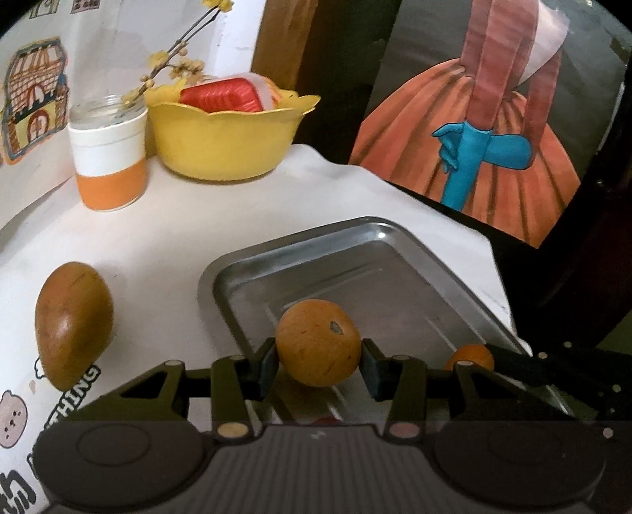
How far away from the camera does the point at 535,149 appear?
51.1 centimetres

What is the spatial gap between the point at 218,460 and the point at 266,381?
0.07 metres

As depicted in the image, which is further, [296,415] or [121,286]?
[121,286]

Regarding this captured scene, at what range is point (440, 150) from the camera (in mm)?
586

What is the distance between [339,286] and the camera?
0.23m

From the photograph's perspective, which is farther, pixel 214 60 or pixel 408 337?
pixel 214 60

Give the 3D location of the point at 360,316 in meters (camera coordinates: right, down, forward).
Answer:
(0.031, 0.030, 0.216)

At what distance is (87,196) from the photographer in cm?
21.4

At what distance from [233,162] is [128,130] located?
0.389ft

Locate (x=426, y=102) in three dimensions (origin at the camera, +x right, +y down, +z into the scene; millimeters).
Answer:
(233, -373, 524)

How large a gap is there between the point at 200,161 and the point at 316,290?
7.24 inches

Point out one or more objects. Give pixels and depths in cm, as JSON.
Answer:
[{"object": "tablecloth", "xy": [166, 237], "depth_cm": 23.1}]

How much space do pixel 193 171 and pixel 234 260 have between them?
144 millimetres

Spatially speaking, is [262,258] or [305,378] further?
[262,258]

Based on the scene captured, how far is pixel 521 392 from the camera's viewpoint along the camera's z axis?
6.7 cm

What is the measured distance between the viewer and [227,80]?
0.24 m

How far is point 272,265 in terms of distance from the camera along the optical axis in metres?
0.23

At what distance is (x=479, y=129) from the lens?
20.76 inches
